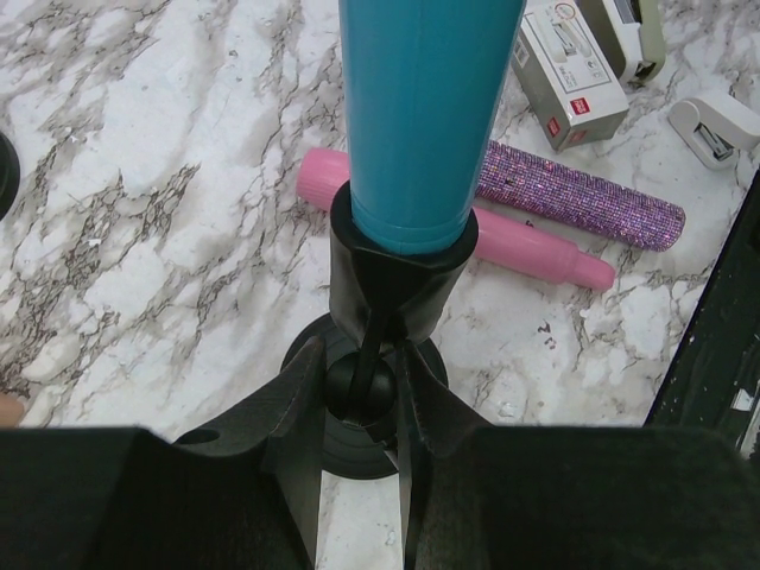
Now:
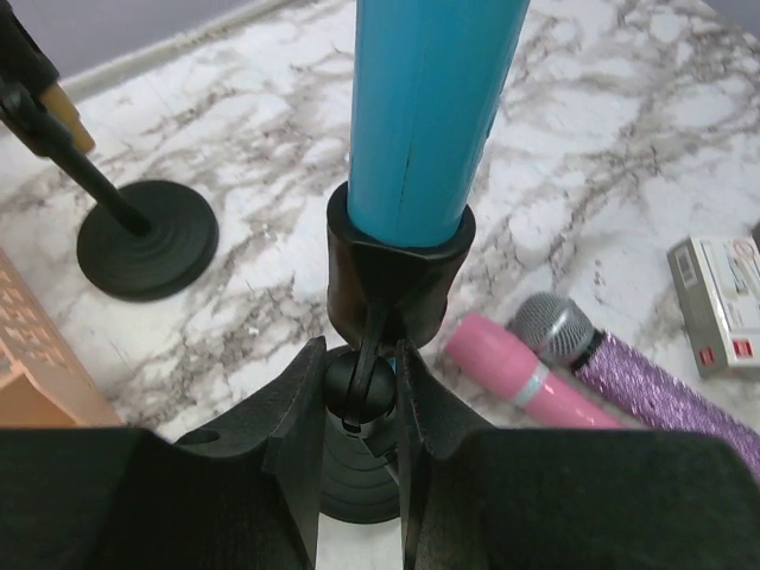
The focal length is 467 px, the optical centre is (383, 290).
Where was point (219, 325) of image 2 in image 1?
[53, 249]
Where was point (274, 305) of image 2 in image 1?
[109, 209]
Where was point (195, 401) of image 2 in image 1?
[55, 332]
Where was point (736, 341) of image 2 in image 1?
[574, 101]
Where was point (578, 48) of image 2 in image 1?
out of view
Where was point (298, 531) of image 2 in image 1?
on the gripper
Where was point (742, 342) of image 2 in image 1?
[579, 101]
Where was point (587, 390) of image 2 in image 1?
hidden
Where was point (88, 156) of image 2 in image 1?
out of view
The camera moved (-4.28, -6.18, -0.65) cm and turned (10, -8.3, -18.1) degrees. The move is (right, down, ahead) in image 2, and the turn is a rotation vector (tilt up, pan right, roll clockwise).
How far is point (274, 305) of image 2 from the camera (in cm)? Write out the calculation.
Match in image 1: (109, 209)
Lens distortion: small
Without the rotation = (109, 209) rotated by (-10, 8.3, 18.1) degrees = (221, 229)
Disparity in y = 229 − 305 = -76 px
Pixels from centre = 229 − 290 = -61 px
Depth = (focal length × move down − pixels from centre × move ahead) ÷ disparity = (467 × (-6.18) − (-61) × (-0.65)) ÷ (-76) = (-2886.06 − 39.65) ÷ (-76) = -2925.71 ÷ (-76) = 38.5 cm
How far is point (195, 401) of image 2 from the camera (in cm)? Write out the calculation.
Match in image 1: (55, 332)
Lens distortion: small
Without the rotation = (55, 332) rotated by (-10, 8.3, 18.1) degrees = (134, 320)
Disparity in y = 320 − 401 = -81 px
Pixels from centre = 320 − 290 = 30 px
Depth = (focal length × move down − pixels from centre × move ahead) ÷ disparity = (467 × (-6.18) − 30 × (-0.65)) ÷ (-81) = (-2886.06 − (-19.5)) ÷ (-81) = -2866.56 ÷ (-81) = 35.4 cm
